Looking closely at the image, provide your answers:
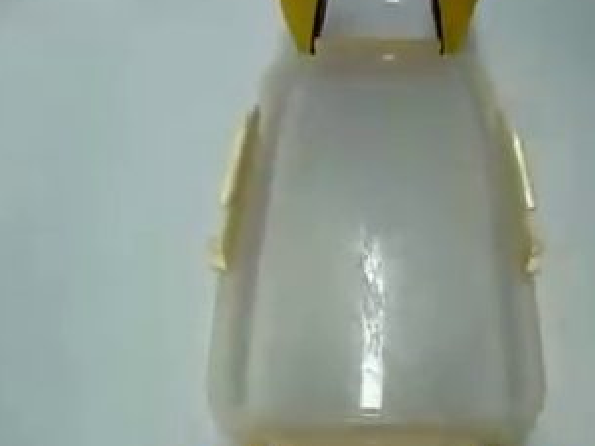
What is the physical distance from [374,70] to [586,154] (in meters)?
0.109

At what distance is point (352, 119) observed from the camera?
0.582 feet

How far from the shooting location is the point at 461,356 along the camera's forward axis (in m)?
0.120

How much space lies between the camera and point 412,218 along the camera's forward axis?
14.8 cm

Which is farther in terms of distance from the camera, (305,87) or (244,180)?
(305,87)

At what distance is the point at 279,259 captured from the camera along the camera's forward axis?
0.492ft

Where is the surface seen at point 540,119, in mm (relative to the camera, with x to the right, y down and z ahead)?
(113, -53, 172)

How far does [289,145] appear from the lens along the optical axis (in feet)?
0.578

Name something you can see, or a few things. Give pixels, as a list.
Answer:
- clear plastic food container [374,267]
- white round table [10,235]

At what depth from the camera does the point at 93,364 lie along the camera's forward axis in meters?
0.152

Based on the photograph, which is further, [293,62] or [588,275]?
[293,62]

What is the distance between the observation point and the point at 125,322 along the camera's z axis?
0.158m

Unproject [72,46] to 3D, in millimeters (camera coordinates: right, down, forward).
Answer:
(-198, -148, 295)

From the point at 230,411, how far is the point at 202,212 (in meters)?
0.083

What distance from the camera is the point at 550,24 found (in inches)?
8.36

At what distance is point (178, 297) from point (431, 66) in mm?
156

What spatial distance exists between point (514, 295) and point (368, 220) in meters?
0.059

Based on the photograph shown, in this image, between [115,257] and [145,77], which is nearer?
[115,257]
